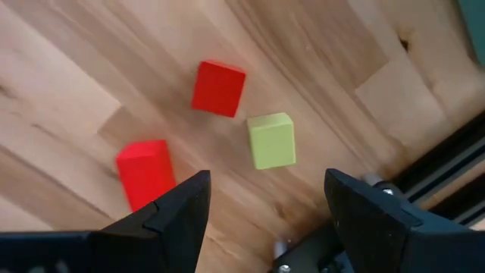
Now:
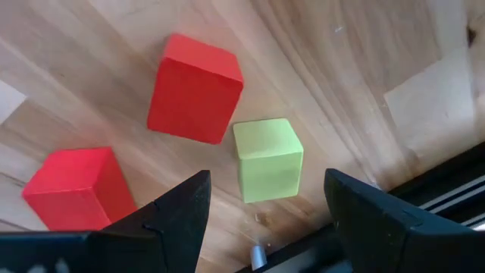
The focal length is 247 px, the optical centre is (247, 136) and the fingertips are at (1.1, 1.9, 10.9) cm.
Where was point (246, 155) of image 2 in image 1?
[253, 128]
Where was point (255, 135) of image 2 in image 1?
[261, 120]
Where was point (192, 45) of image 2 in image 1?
[217, 62]
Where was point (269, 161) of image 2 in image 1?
[270, 131]
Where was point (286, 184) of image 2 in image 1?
[285, 151]
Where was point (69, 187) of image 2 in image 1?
[142, 155]
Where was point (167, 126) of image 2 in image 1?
[203, 104]
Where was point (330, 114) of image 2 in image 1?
[317, 108]
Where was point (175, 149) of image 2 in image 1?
[206, 141]
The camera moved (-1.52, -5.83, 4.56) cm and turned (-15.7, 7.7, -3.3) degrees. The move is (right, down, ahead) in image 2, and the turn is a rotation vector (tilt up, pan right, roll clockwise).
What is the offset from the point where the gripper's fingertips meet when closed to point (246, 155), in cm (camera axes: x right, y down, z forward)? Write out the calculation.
Same point in image 1: (253, 128)
Lens distortion: small
With the camera's turn undone = (253, 128) rotated by (15.7, -7.7, 3.3) degrees = (221, 57)
Shift in y = 57 - 155 = -98 px
Pixels from centre = 57 - 136 = -79 px
Depth = (focal length · move down - pixels from centre · move ahead) / shift = (247 · (-5.83) - (-79) · 4.56) / (-98) = (-1440.01 - (-360.24)) / (-98) = -1079.77 / (-98) = 11.0 cm
Right of the camera = (x - centre x) · depth / focal length = (246 - 247) · 11.0 / 247 = 0.0 cm
Down from the camera = (y - centre y) · depth / focal length = (155 - 136) · 11.0 / 247 = 0.8 cm
Offset = (right, down, depth) - fingertips = (0.0, 0.8, 11.0) - (1.1, 1.9, 10.9) = (-1.1, -1.1, 0.1) cm
Would the fingertips close on that exact spot? yes
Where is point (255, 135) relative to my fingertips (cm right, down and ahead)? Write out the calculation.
Same point in image 1: (261, 120)
Lens distortion: small
With the camera's turn undone = (261, 120) rotated by (15.7, -7.7, 3.3) degrees = (230, 49)
Shift in y = 49 - 135 = -86 px
Pixels from centre = 49 - 136 = -87 px
Depth = (focal length · move down - pixels from centre · move ahead) / shift = (247 · (-5.83) - (-87) · 4.56) / (-86) = (-1440.01 - (-396.72)) / (-86) = -1043.29 / (-86) = 12.1 cm
Right of the camera = (x - centre x) · depth / focal length = (255 - 247) · 12.1 / 247 = 0.4 cm
Down from the camera = (y - centre y) · depth / focal length = (135 - 136) · 12.1 / 247 = 0.0 cm
Offset = (right, down, depth) - fingertips = (0.4, 0.0, 12.1) - (1.1, 1.9, 10.9) = (-0.7, -1.9, 1.2) cm
Would the fingertips close on that exact spot? no
